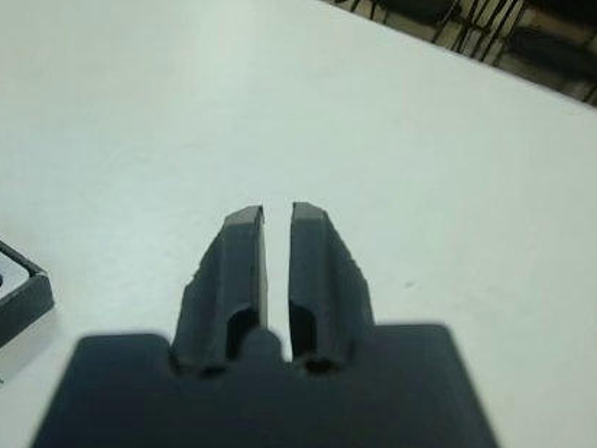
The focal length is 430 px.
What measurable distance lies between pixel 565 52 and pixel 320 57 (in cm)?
198.5

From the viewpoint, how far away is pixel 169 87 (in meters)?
0.32

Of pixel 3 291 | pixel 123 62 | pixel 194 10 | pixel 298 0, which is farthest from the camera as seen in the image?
pixel 298 0

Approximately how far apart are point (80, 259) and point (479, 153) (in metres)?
0.31

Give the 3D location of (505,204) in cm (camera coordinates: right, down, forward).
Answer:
(14.4, -1.4, 30.9)

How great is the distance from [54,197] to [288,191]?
13.0cm

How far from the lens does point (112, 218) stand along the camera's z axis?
21.5 centimetres

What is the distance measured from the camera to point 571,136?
1.400ft

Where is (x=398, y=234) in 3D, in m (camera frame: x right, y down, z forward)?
(0.059, 0.006, 0.257)

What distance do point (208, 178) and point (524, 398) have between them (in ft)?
0.64

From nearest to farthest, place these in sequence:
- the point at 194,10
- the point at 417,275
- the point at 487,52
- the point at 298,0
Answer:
1. the point at 417,275
2. the point at 194,10
3. the point at 298,0
4. the point at 487,52

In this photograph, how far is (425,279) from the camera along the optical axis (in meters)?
0.23

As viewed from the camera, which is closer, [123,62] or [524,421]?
[524,421]

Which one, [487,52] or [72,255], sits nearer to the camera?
[72,255]

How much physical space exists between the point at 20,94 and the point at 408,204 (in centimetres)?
26.3

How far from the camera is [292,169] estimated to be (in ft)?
0.93

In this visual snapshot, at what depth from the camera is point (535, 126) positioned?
0.42 m

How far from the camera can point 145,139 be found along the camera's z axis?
0.884 ft

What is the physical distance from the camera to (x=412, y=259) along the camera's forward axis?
24.4 centimetres

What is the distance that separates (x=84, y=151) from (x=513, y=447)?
0.856ft

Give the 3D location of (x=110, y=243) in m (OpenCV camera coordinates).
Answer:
(-0.091, 0.009, 0.203)

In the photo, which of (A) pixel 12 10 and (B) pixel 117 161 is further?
(A) pixel 12 10

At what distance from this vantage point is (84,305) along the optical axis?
0.18 meters
